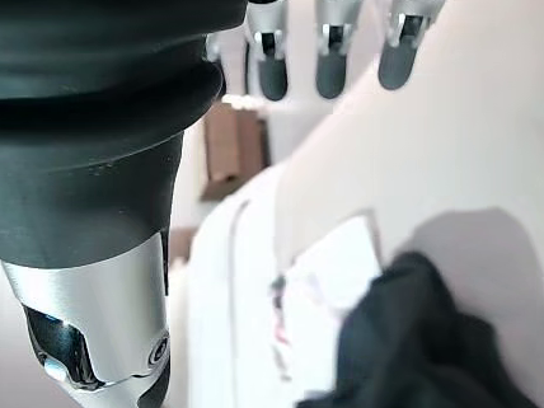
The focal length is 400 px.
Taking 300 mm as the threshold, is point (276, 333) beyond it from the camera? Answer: yes
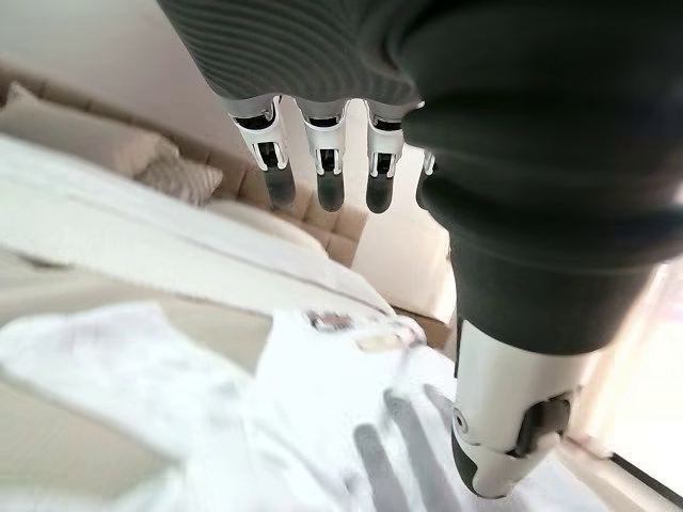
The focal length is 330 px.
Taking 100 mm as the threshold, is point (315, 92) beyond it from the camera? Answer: no
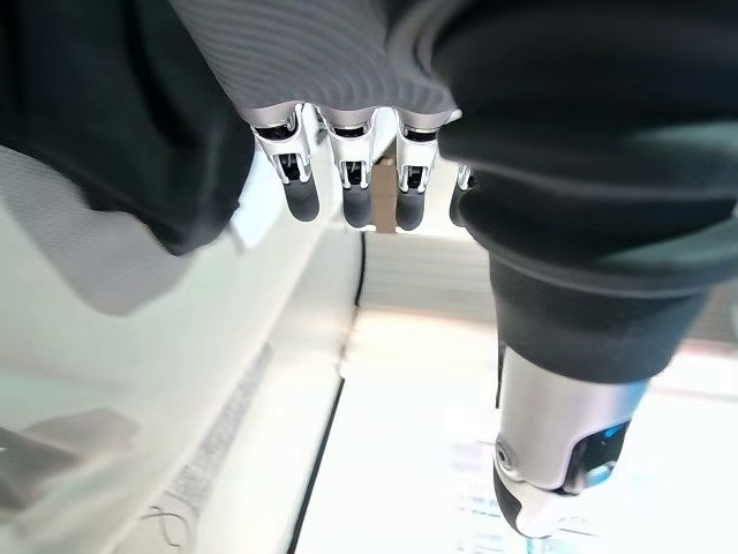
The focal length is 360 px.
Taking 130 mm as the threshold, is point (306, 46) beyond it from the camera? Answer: no
